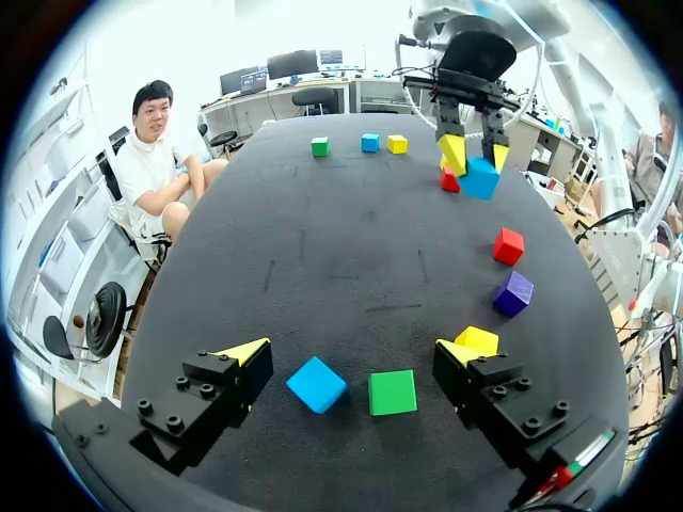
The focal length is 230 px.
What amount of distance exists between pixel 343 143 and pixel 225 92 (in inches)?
119.84

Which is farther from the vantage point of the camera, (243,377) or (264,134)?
(264,134)

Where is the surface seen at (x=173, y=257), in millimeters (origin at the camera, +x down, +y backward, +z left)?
(-5, -249, 256)

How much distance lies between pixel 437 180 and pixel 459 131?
18.8 cm

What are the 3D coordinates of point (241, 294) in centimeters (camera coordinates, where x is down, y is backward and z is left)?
(3.5, -21.3, 11.5)

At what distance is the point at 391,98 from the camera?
2.236 meters

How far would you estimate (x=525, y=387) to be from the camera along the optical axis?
0.050 metres

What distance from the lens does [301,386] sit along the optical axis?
13.4cm

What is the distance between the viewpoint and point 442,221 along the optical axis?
0.913ft

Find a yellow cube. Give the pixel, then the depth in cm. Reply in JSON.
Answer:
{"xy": [476, 340], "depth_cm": 14.8}

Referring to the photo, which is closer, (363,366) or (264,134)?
(363,366)

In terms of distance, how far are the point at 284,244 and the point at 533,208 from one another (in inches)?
16.73

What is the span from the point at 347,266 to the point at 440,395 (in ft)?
0.509

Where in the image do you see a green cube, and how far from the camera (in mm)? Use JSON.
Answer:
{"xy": [393, 392], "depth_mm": 131}

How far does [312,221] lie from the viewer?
0.281 metres

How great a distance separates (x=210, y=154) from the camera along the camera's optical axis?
6.462 feet

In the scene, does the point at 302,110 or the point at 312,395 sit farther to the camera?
the point at 302,110

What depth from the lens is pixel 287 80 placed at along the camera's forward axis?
6.336 feet

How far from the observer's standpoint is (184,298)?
20.8cm
